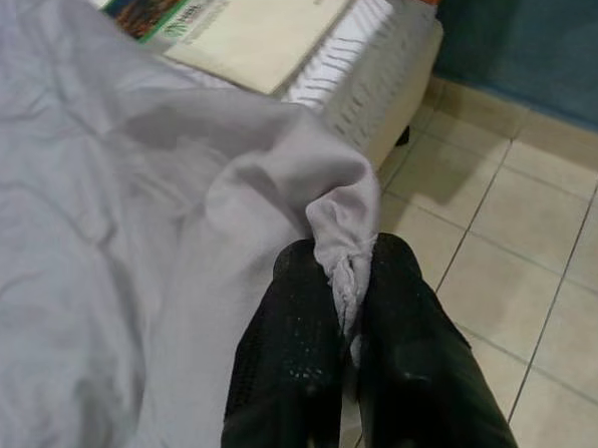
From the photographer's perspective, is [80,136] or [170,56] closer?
[80,136]

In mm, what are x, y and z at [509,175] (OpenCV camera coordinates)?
(452, -103, 858)

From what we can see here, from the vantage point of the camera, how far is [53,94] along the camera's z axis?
16.04 inches

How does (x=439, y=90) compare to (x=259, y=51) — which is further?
(x=439, y=90)

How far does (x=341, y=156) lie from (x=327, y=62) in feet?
1.277

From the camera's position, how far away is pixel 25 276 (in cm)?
31.9

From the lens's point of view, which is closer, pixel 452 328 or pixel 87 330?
pixel 452 328

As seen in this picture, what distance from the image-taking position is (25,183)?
0.359 metres

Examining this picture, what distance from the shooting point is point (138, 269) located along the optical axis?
31.1cm

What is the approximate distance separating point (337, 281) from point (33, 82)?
1.542 feet

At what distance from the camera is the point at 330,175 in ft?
0.298

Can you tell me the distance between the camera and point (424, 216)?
836mm

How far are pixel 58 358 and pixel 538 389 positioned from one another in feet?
2.404

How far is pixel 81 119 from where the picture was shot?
389 millimetres

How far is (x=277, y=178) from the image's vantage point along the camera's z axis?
0.352 feet

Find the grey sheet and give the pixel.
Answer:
(165, 210)

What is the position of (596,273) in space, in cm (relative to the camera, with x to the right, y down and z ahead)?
(57.2, 9.5, 76.3)

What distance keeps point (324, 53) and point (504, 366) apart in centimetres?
61.4
